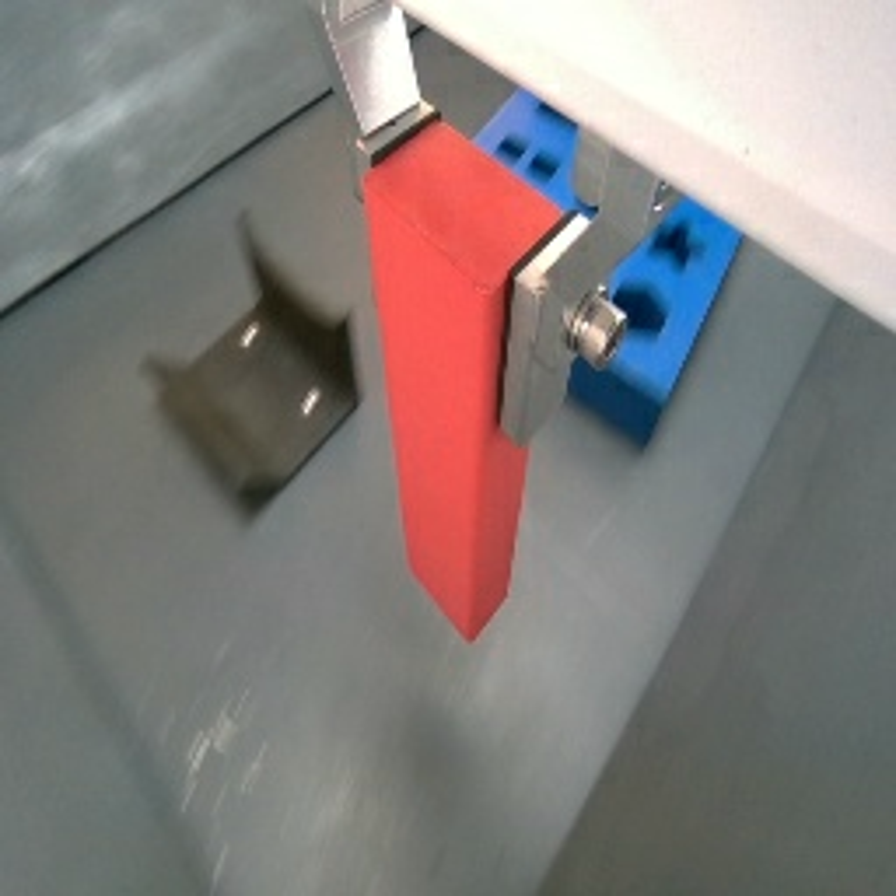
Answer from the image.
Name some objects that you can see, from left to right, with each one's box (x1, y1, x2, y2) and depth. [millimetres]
black metal bracket: [150, 224, 360, 500], 427 mm
blue block with holes: [476, 91, 742, 444], 411 mm

